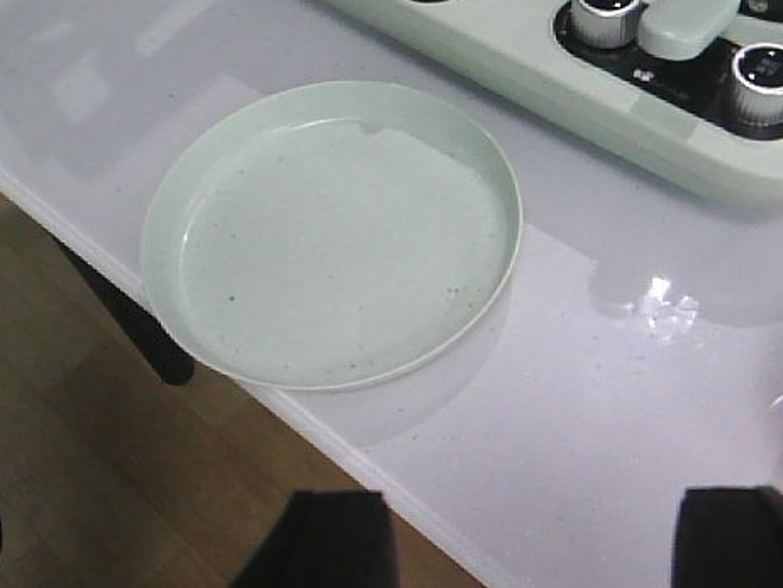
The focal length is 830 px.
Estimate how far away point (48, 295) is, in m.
1.37
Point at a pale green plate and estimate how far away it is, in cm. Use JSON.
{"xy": [334, 234], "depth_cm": 42.6}
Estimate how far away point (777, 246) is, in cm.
42.2
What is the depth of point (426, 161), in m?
0.45
